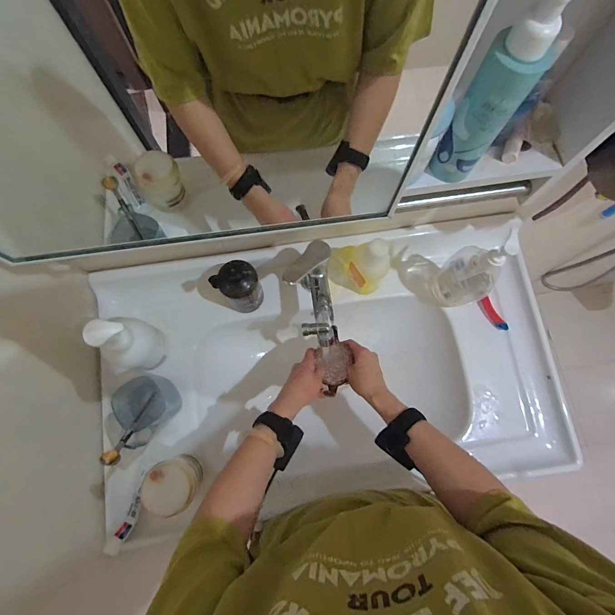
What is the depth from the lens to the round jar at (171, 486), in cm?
52.8
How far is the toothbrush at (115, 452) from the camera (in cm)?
52.9
